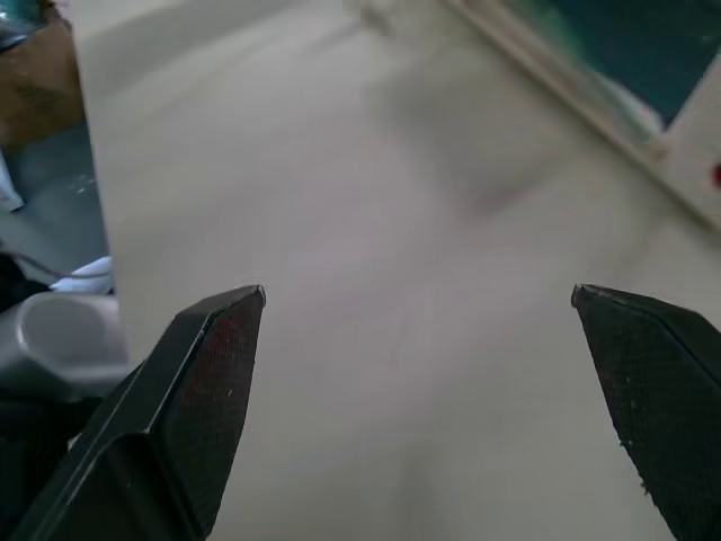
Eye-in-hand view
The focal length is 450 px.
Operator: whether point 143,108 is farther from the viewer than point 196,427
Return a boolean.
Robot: true
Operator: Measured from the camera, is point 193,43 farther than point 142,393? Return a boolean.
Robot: true
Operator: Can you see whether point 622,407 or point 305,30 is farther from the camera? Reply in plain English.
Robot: Point 305,30 is farther.
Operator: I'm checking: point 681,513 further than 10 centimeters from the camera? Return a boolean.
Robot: false
